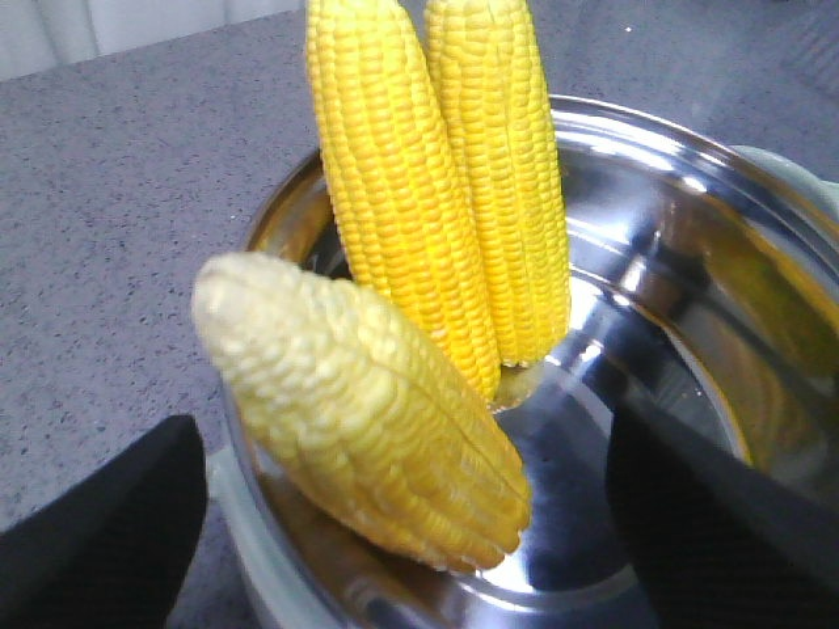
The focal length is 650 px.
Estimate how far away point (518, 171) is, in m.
0.248
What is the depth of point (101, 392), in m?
0.330
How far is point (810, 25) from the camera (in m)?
0.690
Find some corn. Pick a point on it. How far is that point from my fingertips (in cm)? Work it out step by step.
Where the fingertips would meet: at (406, 449), depth ~ 12.0 cm
Corn: at (371, 419), depth ~ 13.4 cm
Ahead = object depth - fingertip depth = 13.4 - 12.0 = 1.4 cm
Right of the fingertips ~ -0.7 cm
Down from the fingertips ~ -0.3 cm
Distance = sqrt(ahead**2 + right**2 + down**2) = sqrt(1.4**2 + (-0.7)**2 + (-0.3)**2) = 1.6 cm
